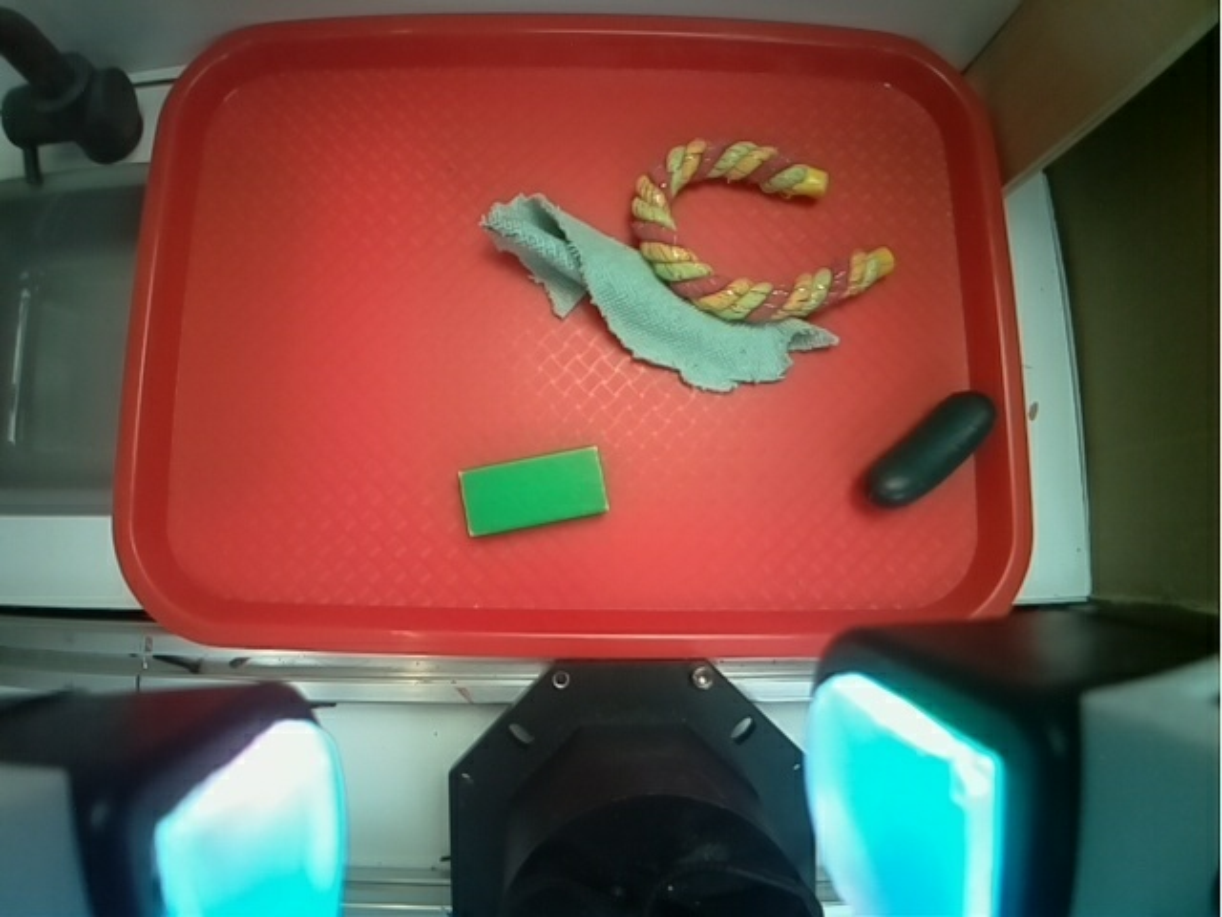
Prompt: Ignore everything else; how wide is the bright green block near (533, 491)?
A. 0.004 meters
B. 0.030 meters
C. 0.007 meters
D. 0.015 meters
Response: B

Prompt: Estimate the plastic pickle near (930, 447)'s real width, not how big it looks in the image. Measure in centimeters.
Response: 2.6 centimeters

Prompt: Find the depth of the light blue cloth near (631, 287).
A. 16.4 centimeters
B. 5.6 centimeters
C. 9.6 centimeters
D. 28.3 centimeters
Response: D

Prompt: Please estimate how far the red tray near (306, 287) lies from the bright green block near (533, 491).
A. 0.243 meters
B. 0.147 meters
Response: B

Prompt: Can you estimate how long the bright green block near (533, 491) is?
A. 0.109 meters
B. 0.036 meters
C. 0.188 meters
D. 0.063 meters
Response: D

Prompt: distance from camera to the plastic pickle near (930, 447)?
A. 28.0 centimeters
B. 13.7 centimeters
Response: A

